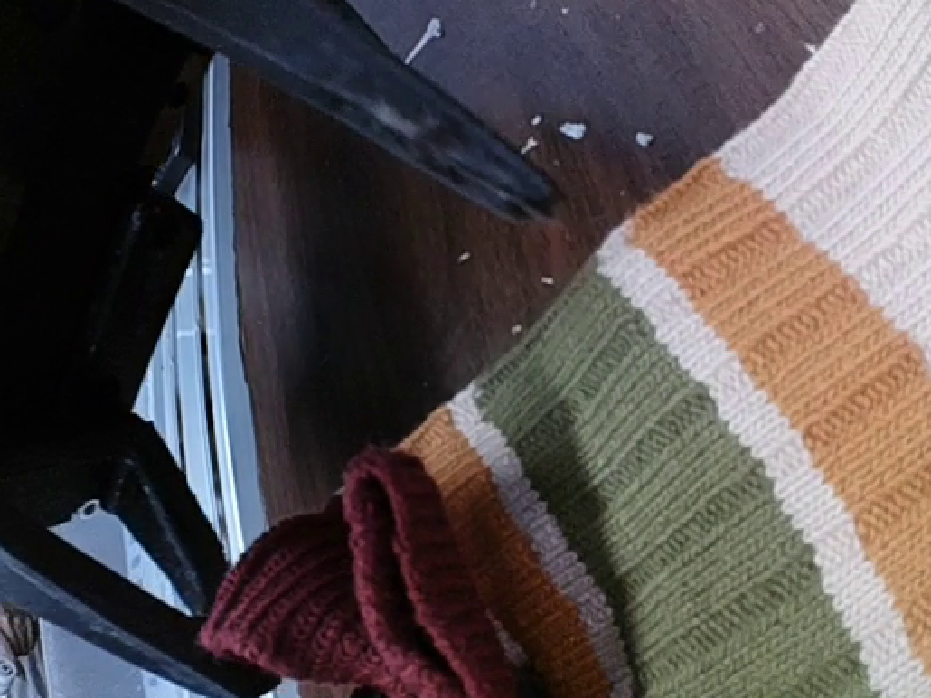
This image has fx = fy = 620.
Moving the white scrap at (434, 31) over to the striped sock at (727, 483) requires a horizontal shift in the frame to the right.
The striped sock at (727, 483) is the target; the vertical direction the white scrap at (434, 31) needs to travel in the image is down.
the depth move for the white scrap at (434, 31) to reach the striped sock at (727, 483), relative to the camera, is closer
